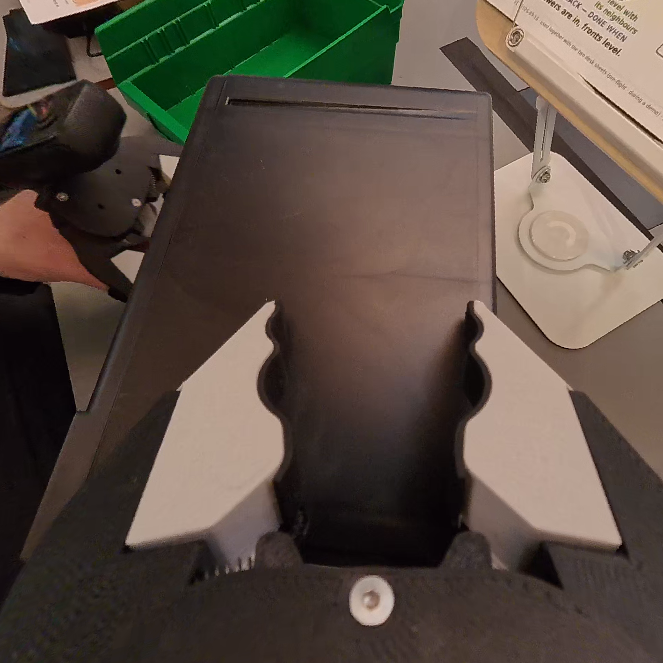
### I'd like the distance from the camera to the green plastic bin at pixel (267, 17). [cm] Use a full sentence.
Measured from the camera, the green plastic bin at pixel (267, 17) is 54.6 cm away.

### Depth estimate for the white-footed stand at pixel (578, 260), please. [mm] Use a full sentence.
The camera is separated from the white-footed stand at pixel (578, 260) by 374 mm.

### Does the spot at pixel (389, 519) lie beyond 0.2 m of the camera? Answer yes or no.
No.

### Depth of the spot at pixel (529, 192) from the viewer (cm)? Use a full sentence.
Relative to the camera, the spot at pixel (529, 192) sits at a depth of 41.6 cm.

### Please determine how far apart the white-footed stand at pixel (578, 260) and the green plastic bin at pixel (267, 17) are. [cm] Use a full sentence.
The Euclidean distance from the white-footed stand at pixel (578, 260) to the green plastic bin at pixel (267, 17) measures 52.8 cm.

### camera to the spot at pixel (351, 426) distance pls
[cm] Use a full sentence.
The range from the camera to the spot at pixel (351, 426) is 13.5 cm.

